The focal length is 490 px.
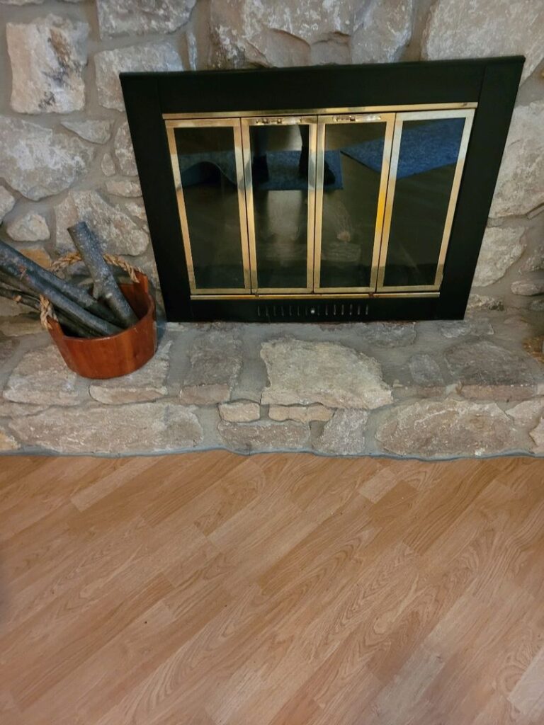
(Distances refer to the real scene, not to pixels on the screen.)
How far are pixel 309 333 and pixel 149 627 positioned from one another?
35.7 inches

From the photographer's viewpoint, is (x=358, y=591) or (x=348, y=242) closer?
(x=358, y=591)

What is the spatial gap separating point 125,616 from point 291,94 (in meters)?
1.29

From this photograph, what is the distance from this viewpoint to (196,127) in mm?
1273

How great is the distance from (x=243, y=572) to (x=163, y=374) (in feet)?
1.90

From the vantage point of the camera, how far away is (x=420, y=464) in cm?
144

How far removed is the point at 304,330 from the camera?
1.57m

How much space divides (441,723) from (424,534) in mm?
406

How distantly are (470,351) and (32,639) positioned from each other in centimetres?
133

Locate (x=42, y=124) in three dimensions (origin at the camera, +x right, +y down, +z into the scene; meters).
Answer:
(-0.61, -0.63, 1.30)

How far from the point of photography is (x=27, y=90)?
1.24 m

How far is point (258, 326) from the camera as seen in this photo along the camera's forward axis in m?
1.59

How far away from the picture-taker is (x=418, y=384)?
1351 millimetres

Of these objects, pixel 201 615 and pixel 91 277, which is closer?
pixel 201 615

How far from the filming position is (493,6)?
3.69 ft

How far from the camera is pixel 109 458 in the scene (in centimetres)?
149

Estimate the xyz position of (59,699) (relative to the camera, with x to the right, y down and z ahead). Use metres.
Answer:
(-0.43, 0.68, 0.99)

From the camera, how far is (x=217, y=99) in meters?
1.23

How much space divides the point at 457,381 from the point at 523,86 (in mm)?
756

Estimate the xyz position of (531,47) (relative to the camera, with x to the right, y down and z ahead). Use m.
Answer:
(0.62, -0.75, 1.17)

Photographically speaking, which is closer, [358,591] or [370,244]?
[358,591]
